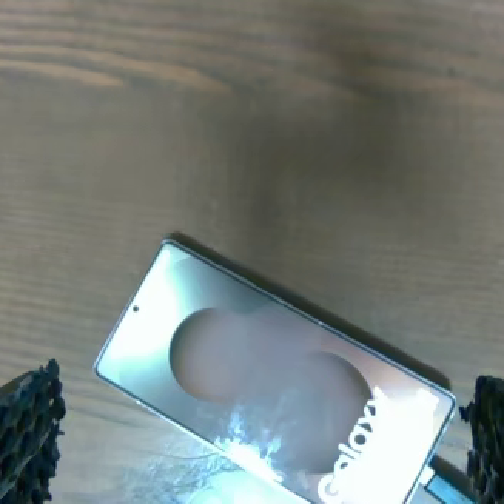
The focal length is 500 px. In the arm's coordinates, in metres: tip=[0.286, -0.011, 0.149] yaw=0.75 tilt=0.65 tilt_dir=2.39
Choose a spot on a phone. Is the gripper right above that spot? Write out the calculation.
Phone: at (318, 406)
Spot straight below the gripper: (288, 355)
Error right in the picture: about 0.014 m
Error up in the picture: about -0.024 m
Picture right, in the arm's axes = (cos(yaw), sin(yaw)) = (cos(0.75), sin(0.75)) = (0.732, 0.682)
Picture up, in the arm's axes = (-sin(yaw), cos(yaw)) = (-0.682, 0.732)
Move = error right * picture right + error up * picture up = 0.014 * (0.732, 0.682) + (-0.024) * (-0.682, 0.732) = (0.027, -0.008) m
New position = tip + move = (0.286, -0.011) + (0.027, -0.008) = (0.313, -0.019) m
Length of the move = sqrt(0.027^2 + (-0.008)^2) = 0.028 m
Lined up (within 0.02 m)? 0.028 >= 0.02, so no
